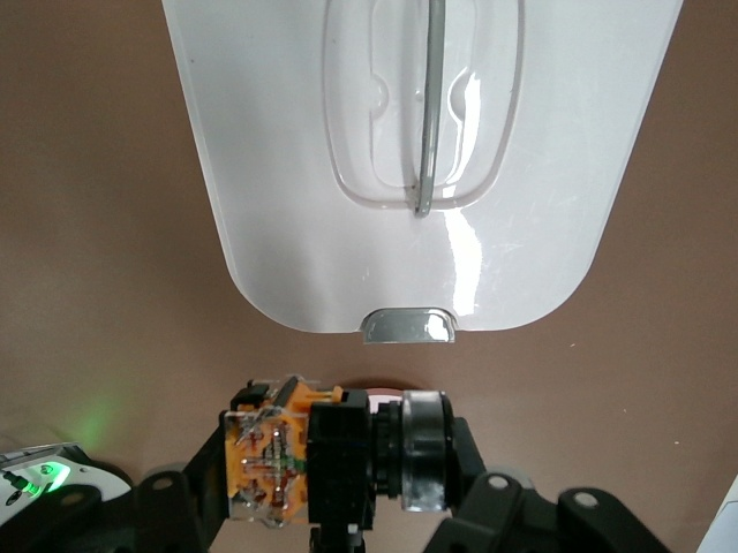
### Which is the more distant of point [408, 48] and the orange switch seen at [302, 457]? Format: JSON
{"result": "point [408, 48]"}

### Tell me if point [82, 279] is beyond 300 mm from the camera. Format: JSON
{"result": true}

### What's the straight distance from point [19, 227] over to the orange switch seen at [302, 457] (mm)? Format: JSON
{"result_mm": 463}

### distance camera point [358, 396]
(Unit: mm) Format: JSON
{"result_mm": 138}

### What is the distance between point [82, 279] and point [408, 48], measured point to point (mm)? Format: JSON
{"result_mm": 430}

